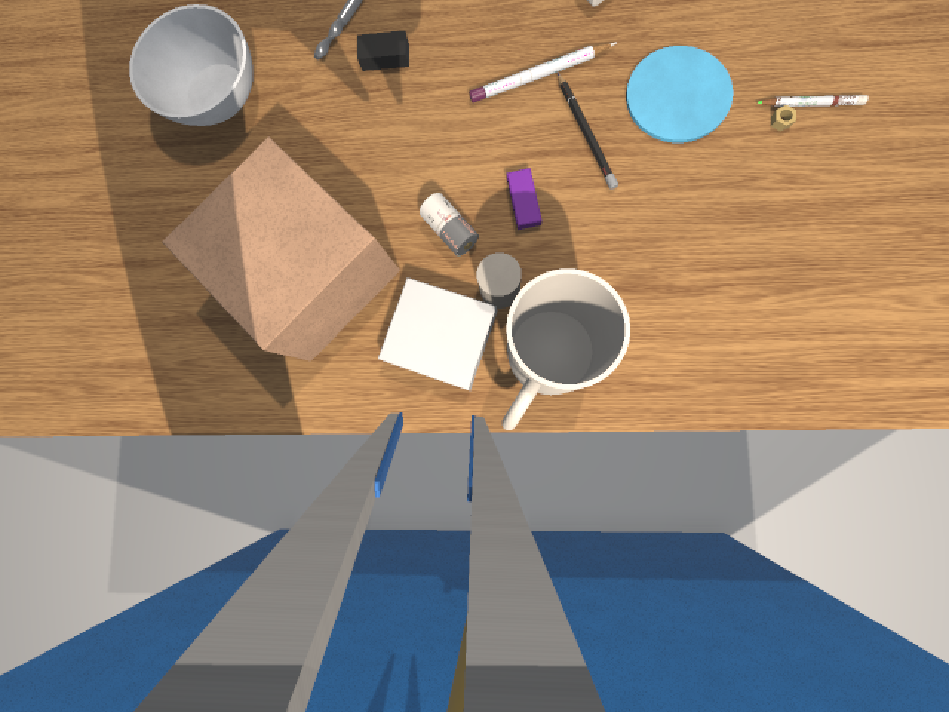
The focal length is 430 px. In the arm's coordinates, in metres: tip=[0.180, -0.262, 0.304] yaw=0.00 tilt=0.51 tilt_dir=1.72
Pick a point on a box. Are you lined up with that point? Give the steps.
Box: pixel (438, 334)
Going straight down, the gripper lands at: (486, 412)
Error right in the picture ≈ -0.041 m
Error up in the picture ≈ 0.061 m
Picture right, in the arm's axes = (cos(yaw), sin(yaw)) = (cos(0.00), sin(0.00)) = (1.000, 0.000)
Picture up, in the arm's axes = (-sin(yaw), cos(yaw)) = (0.000, 1.000)
Move = error right × picture right + error up × picture up = -0.041 × (1.000, 0.000) + 0.061 × (0.000, 1.000) = (-0.041, 0.061) m
Target = tip + move = (0.180, -0.262) + (-0.041, 0.061) = (0.139, -0.201) m
Distance to move = √((-0.041)² + 0.061²) = 0.073 m
Lined up (within 0.02 m)? 0.073 ≥ 0.02, so no
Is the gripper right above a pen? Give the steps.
Pen: pixel (537, 71)
Going straight down, the gripper lands at: (486, 412)
Error right in the picture ≈ 0.034 m
Error up in the picture ≈ 0.304 m
Picture right, in the arm's axes = (cos(yaw), sin(yaw)) = (cos(0.00), sin(0.00)) = (1.000, 0.000)
Picture up, in the arm's axes = (-sin(yaw), cos(yaw)) = (0.000, 1.000)
Move = error right × picture right + error up × picture up = 0.034 × (1.000, 0.000) + 0.304 × (0.000, 1.000) = (0.034, 0.304) m
Target = tip + move = (0.180, -0.262) + (0.034, 0.304) = (0.214, 0.042) m
Distance to move = √(0.034² + 0.304²) = 0.306 m
Lined up (within 0.02 m)? 0.306 ≥ 0.02, so no
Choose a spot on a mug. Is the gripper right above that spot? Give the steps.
Mug: pixel (564, 335)
Going straight down, the gripper lands at: (486, 412)
Error right in the picture ≈ 0.063 m
Error up in the picture ≈ 0.066 m
Picture right, in the arm's axes = (cos(yaw), sin(yaw)) = (cos(0.00), sin(0.00)) = (1.000, 0.000)
Picture up, in the arm's axes = (-sin(yaw), cos(yaw)) = (0.000, 1.000)
Move = error right × picture right + error up × picture up = 0.063 × (1.000, 0.000) + 0.066 × (0.000, 1.000) = (0.063, 0.066) m
Target = tip + move = (0.180, -0.262) + (0.063, 0.066) = (0.243, -0.196) m
Distance to move = √(0.063² + 0.066²) = 0.091 m
Lined up (within 0.02 m)? 0.091 ≥ 0.02, so no
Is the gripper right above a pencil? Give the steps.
Pencil: pixel (587, 134)
Going straight down, the gripper lands at: (486, 412)
Error right in the picture ≈ 0.079 m
Error up in the picture ≈ 0.245 m
Picture right, in the arm's axes = (cos(yaw), sin(yaw)) = (cos(0.00), sin(0.00)) = (1.000, 0.000)
Picture up, in the arm's axes = (-sin(yaw), cos(yaw)) = (0.000, 1.000)
Move = error right × picture right + error up × picture up = 0.079 × (1.000, 0.000) + 0.245 × (0.000, 1.000) = (0.079, 0.245) m
Target = tip + move = (0.180, -0.262) + (0.079, 0.245) = (0.259, -0.017) m
Distance to move = √(0.079² + 0.245²) = 0.257 m
Lined up (within 0.02 m)? 0.257 ≥ 0.02, so no
